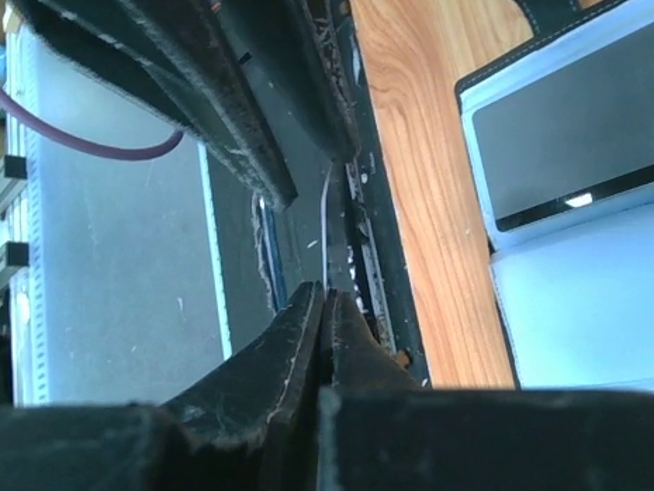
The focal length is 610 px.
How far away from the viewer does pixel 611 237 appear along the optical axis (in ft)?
0.685

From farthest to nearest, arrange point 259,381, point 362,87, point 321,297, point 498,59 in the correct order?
point 362,87 → point 498,59 → point 321,297 → point 259,381

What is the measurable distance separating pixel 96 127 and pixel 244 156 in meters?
0.500

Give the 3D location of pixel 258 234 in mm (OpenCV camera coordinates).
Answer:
(-42, -7, 373)

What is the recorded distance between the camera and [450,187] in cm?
27.6

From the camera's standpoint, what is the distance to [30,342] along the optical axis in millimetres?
693

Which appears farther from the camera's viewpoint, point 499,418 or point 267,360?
point 267,360

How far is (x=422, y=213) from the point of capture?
0.943 ft

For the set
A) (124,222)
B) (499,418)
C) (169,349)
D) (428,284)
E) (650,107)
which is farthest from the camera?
(124,222)

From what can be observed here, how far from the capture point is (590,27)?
220mm

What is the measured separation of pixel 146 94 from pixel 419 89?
0.539 ft

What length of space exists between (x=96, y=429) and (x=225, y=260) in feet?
1.228

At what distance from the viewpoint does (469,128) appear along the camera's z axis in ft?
0.842

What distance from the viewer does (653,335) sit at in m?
0.197

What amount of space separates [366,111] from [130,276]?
278 mm

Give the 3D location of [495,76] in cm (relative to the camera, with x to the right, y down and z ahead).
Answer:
(7.2, -7.2, 25.2)

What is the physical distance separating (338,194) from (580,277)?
151 millimetres

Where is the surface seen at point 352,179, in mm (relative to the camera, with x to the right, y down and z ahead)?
(15, -37, 335)

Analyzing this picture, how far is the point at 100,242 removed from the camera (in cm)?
56.4

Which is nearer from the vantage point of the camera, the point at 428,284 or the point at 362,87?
the point at 428,284

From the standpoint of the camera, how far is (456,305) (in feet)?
0.885

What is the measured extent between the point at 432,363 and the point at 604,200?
0.358ft

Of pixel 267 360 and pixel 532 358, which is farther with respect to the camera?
pixel 532 358
